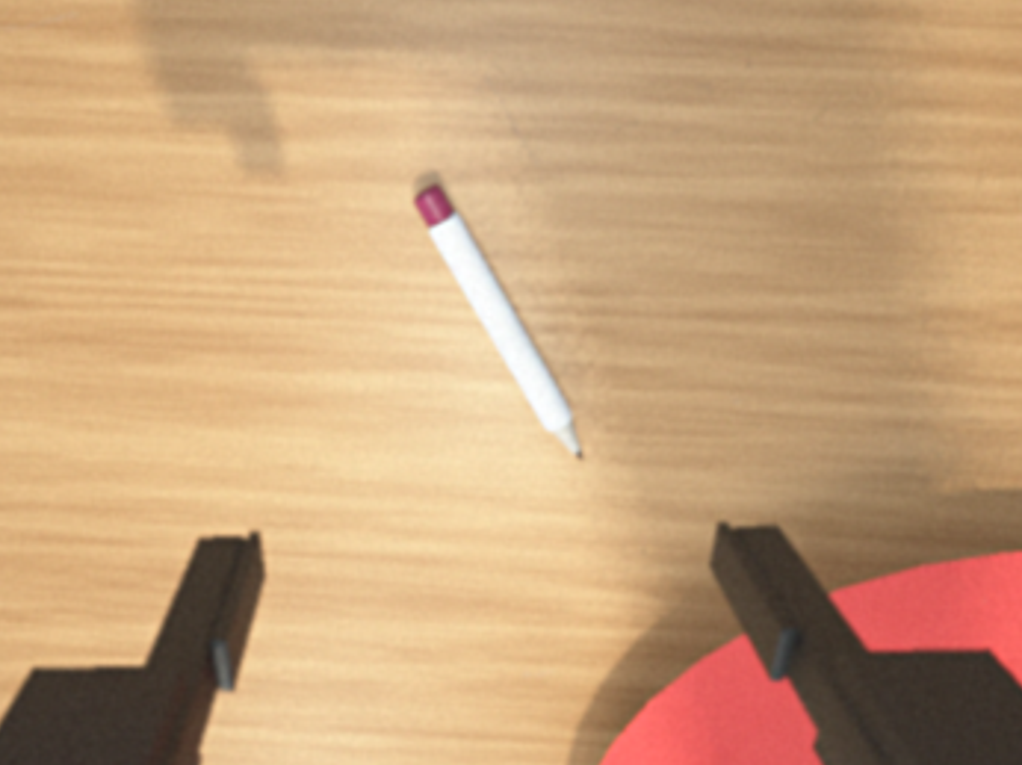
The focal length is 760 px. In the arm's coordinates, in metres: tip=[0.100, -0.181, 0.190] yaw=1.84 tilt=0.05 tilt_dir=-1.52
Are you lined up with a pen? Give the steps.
Pen: at (494, 311)
Going straight down, the gripper lands at: (477, 330)
Error right in the picture ≈ 0.004 m
Error up in the picture ≈ 0.008 m
Picture right, in the arm's axes = (cos(yaw), sin(yaw)) = (cos(1.84), sin(1.84)) = (-0.266, 0.964)
Picture up, in the arm's axes = (-sin(yaw), cos(yaw)) = (-0.964, -0.266)
Move = error right × picture right + error up × picture up = 0.004 × (-0.266, 0.964) + 0.008 × (-0.964, -0.266) = (-0.009, 0.002) m
New position = tip + move = (0.100, -0.181) + (-0.009, 0.002) = (0.091, -0.179) m
Length of the move = √((-0.009)² + 0.002²) = 0.009 m
Lined up (within 0.02 m)? 0.009 < 0.02, so yes
